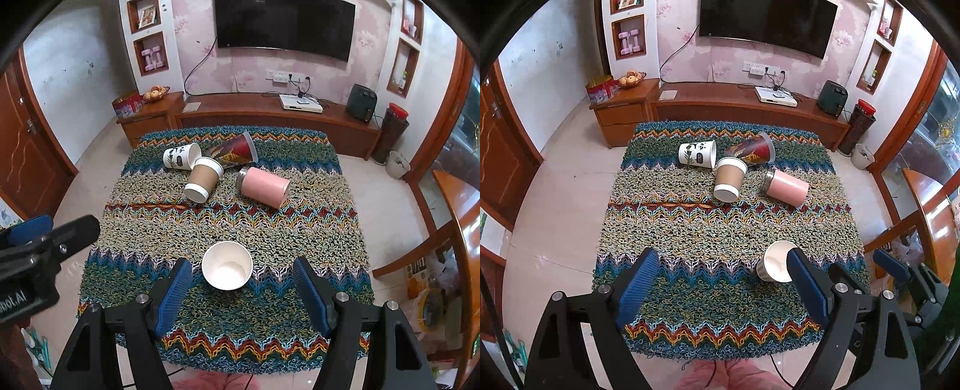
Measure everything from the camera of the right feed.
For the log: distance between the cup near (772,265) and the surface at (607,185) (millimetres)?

roughly 1348 mm

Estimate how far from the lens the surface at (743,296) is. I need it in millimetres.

Roughly 323 mm from the viewpoint.

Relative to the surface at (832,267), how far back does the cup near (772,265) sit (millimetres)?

The cup near (772,265) is farther by 141 mm.

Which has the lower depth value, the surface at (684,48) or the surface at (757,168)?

The nearer one is the surface at (757,168).

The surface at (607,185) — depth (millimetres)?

Looks like 1210 mm.

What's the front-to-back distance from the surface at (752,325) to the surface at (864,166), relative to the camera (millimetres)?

The surface at (864,166) sits 1210 mm further back.

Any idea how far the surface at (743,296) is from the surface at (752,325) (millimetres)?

They're about 64 mm apart.

